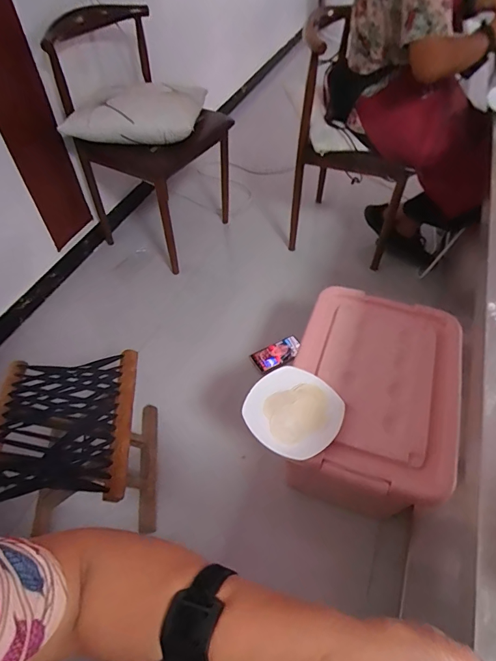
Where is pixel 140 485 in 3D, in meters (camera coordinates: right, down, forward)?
(-0.262, 0.375, 0.961)

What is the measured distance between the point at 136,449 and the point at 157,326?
0.571 metres

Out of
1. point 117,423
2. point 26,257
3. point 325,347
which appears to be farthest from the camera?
point 26,257

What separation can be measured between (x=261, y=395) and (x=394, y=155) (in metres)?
0.802

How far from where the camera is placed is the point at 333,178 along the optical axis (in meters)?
1.625

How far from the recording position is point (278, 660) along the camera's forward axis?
0.242 meters

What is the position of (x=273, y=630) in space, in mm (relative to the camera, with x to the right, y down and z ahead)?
(16, 191, 253)

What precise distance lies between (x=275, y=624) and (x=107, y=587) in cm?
12.5

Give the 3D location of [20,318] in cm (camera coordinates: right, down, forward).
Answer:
(-80.7, -4.3, 140.4)

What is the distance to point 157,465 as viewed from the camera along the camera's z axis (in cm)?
98.7

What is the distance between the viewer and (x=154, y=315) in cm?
154.1

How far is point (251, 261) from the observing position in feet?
5.222

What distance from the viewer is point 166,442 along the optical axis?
1061mm

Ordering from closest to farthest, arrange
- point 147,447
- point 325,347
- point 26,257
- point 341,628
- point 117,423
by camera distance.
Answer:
point 341,628, point 117,423, point 325,347, point 147,447, point 26,257

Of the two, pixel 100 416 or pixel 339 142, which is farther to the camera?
pixel 339 142

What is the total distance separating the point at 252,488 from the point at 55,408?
0.512 metres

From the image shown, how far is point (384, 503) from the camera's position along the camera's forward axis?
915 millimetres

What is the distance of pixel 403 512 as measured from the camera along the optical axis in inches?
33.12

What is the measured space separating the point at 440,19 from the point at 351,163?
1.277 ft

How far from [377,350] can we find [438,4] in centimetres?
69.2

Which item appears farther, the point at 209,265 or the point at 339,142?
the point at 209,265

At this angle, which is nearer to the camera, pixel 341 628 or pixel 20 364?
pixel 341 628

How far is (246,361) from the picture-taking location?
47.94 inches
